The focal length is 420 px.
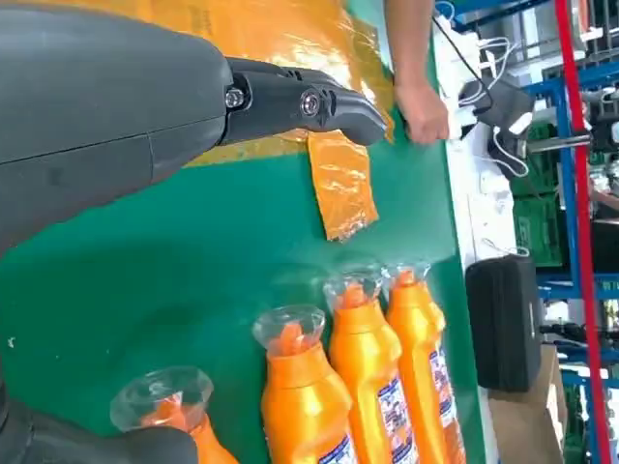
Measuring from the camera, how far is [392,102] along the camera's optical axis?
605mm

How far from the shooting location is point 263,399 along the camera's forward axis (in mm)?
319

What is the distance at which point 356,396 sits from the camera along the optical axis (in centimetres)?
38.4

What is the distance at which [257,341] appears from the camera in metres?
0.332

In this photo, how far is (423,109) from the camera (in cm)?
59.4

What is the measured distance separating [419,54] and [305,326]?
1.398 feet

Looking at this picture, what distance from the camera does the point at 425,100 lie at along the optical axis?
59.2cm

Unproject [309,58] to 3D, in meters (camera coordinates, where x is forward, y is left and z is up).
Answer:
(0.451, 0.000, 0.189)

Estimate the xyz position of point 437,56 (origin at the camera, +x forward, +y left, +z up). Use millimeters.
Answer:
(743, -223, 308)

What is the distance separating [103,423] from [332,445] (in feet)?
0.552

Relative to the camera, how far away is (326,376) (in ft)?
1.061

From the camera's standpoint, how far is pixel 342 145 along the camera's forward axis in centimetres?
47.1

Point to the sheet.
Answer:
[341,185]
